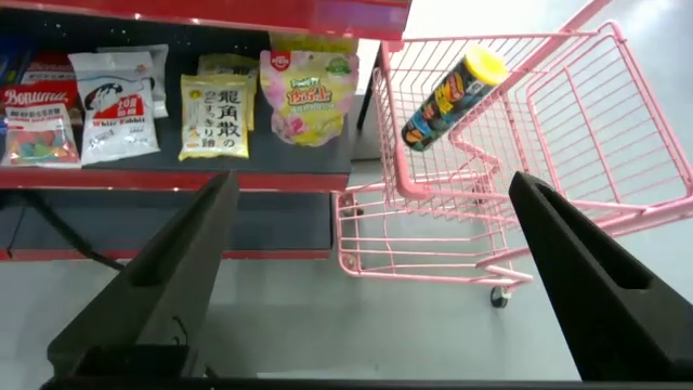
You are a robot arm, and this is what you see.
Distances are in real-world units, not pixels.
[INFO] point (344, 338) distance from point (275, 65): 0.834 m
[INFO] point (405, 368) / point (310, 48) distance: 0.952 m
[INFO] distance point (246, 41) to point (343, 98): 0.282 m
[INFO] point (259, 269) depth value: 1.119 m
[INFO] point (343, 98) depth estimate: 0.645 m
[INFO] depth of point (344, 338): 1.091 m
